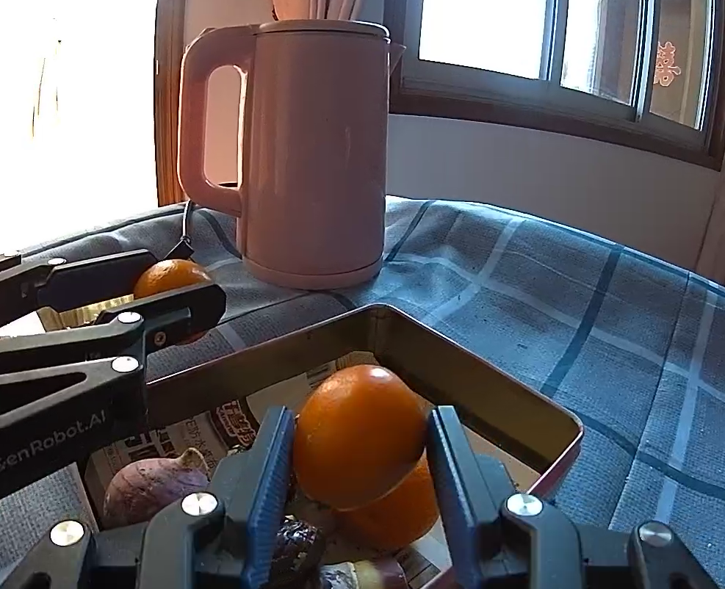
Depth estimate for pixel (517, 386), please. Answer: That's 21.5 centimeters.
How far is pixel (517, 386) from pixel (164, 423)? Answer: Roughly 18.1 centimeters in a straight line.
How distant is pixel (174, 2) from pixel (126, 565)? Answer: Best guess: 110.0 centimeters.
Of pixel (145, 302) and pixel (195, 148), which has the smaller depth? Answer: The nearer one is pixel (145, 302).
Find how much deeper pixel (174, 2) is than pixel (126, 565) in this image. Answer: About 74.3 centimeters further away.
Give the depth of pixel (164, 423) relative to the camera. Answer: That's 20.9 centimeters.
